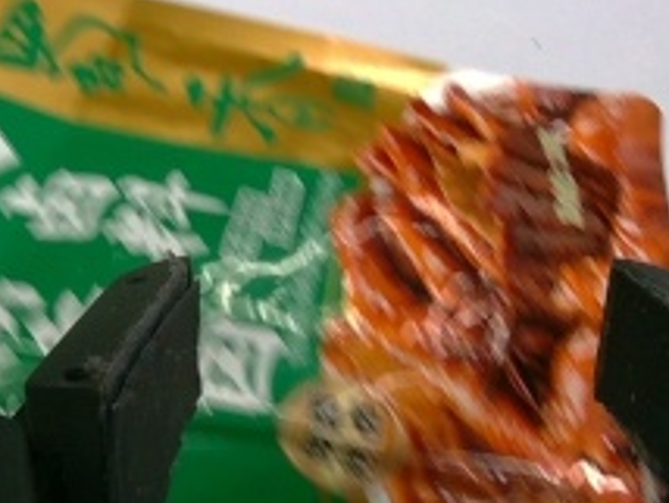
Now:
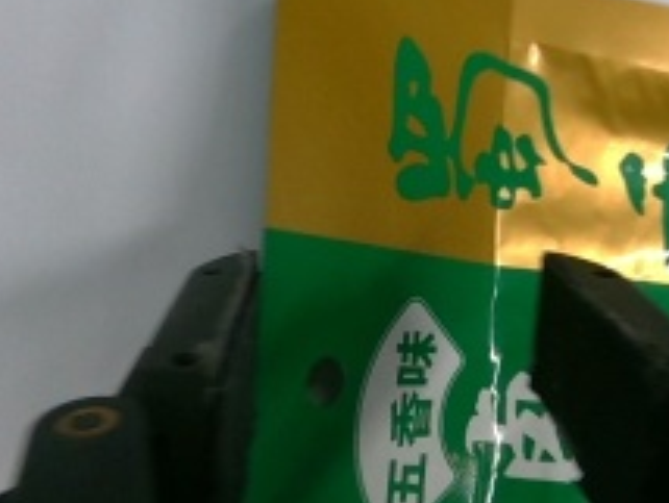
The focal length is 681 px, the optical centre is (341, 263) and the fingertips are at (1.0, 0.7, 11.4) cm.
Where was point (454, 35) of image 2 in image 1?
[69, 3]
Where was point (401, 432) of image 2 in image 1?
out of view
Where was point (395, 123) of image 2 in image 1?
out of view
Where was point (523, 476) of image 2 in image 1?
[44, 233]
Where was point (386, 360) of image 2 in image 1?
out of view
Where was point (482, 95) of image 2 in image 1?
[84, 34]
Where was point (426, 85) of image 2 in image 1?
[34, 17]
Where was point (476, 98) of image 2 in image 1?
[77, 33]
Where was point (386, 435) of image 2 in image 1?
out of view
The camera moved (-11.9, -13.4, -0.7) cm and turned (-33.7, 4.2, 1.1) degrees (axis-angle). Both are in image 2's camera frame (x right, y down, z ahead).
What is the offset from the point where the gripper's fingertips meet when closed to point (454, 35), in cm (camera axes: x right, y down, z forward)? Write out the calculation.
Match in image 1: (69, 3)
Lens distortion: small
Without the rotation = (69, 3) rotated by (33.7, -4.2, -1.1) degrees = (-202, -721)
Shift in y = -721 - 35 = -756 px
Pixels from centre = -721 - 263 = -984 px
Depth = (focal length * move down - pixels from centre * move ahead) / shift = (681 * (-13.4) - (-984) * (-0.7)) / (-756) = (-9125.4 - 688.8) / (-756) = -9814.2 / (-756) = 13.0 cm
Right of the camera = (x - centre x) * depth / focal length = (454 - 341) * 13.0 / 681 = 2.2 cm
Down from the camera = (y - centre y) * depth / focal length = (35 - 263) * 13.0 / 681 = -4.4 cm
From the fingertips = (right, down, depth) - fingertips = (2.2, -4.4, 13.0) - (1.0, 0.7, 11.4) = (1.2, -5.1, 1.6) cm
Between the fingers? no
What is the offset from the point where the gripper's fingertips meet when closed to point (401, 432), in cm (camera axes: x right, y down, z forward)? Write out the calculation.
Match in image 1: out of view, so can't triangulate
Depth: about 12.3 cm
Right of the camera = (x - centre x) * depth / focal length = (401 - 341) * 12.3 / 681 = 1.1 cm
Down from the camera = (y - centre y) * depth / focal length = (432 - 263) * 12.3 / 681 = 3.1 cm
From the fingertips = (right, down, depth) - fingertips = (1.1, 3.1, 12.3) - (1.0, 0.7, 11.4) = (0.1, 2.4, 0.9) cm
Between the fingers? no
